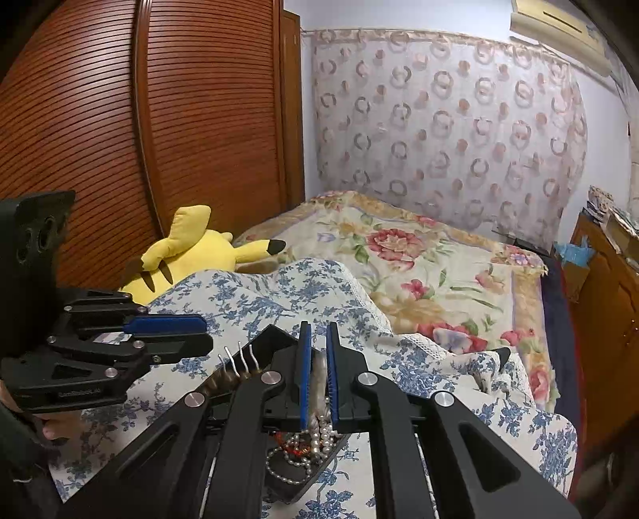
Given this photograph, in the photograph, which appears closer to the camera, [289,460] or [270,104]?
[289,460]

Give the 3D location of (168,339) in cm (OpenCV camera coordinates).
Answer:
(-9.0, 4.2, 12.5)

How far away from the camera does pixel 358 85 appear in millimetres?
1564

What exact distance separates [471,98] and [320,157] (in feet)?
4.713

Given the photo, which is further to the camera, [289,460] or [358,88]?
[358,88]

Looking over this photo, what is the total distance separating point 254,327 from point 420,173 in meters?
1.858

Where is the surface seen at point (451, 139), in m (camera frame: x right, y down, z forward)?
(0.988, -0.964, 1.440)

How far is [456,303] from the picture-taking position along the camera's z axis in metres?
0.724

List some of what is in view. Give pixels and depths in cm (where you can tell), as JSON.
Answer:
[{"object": "brown slatted wardrobe", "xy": [119, 119]}, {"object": "box", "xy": [276, 339], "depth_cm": 25.4}, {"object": "pearl strand", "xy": [315, 442]}]

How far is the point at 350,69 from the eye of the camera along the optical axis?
1507 mm

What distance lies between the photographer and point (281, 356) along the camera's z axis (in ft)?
0.319

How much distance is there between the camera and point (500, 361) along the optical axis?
45.2 centimetres

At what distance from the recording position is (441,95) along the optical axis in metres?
1.294

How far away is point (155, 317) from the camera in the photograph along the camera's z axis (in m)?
0.137

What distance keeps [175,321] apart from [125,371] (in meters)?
0.060

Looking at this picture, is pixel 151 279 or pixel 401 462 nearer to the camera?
pixel 401 462

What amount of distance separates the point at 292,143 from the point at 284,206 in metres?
0.419

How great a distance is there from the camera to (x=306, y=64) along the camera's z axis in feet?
5.276
